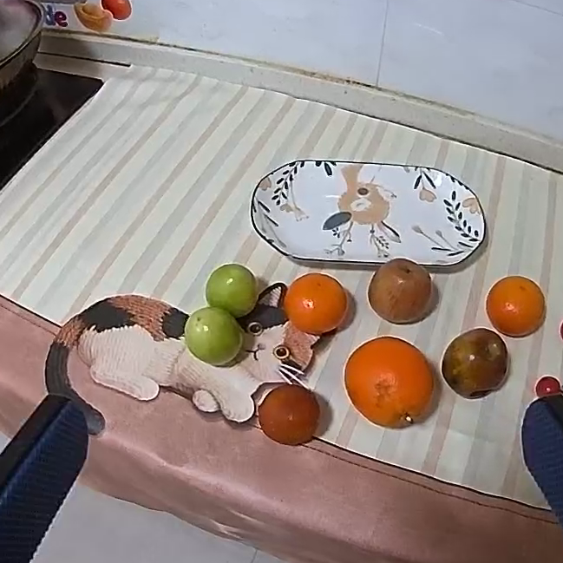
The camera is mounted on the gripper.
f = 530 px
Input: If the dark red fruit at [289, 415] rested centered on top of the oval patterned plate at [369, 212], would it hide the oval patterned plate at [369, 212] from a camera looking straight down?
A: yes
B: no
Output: B
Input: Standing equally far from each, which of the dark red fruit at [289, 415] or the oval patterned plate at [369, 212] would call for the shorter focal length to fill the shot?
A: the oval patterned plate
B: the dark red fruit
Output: A
